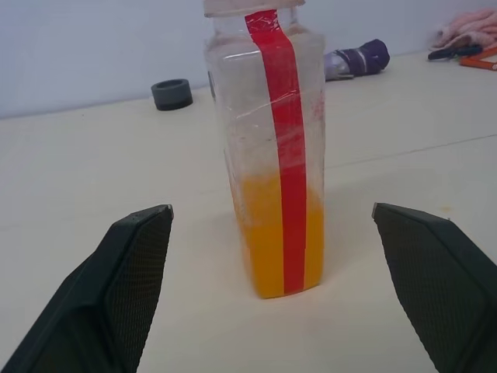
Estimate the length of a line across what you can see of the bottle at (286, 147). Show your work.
Real span ≈ 4.5 cm
Edges: (224, 149), (325, 147)
Apparent span = √((325 - 224)² + (149 - 147)²) = 101 px
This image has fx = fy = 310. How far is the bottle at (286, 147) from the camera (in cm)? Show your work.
Depth = focal length × real span / apparent span = 310 × 4.5 / 101 = 13.8 cm
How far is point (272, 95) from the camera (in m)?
0.121
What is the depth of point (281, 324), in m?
0.160
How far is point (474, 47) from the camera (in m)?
0.548
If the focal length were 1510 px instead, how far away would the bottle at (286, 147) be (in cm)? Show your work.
Depth = focal length × real span / apparent span = 1510 × 4.5 / 101 = 67.3 cm
